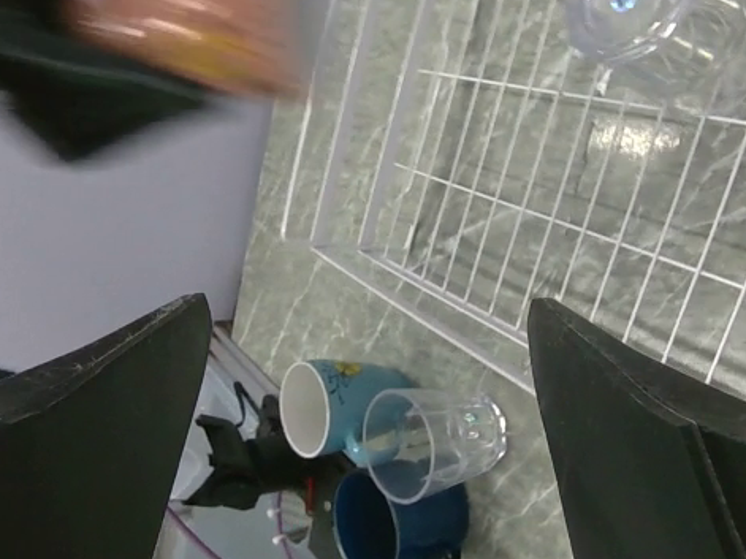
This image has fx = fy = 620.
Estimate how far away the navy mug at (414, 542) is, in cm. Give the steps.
Real span ≈ 10.7 cm
Endpoints: (334, 532), (460, 548)
Span in pixels = √((460 − 334)² + (548 − 532)²) = 127 px
Distance from the camera = focal length × real span ÷ span in pixels = 620 × 10.7 ÷ 127 = 52.2 cm
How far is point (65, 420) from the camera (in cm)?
8.5
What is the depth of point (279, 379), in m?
0.79
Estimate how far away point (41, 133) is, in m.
0.28
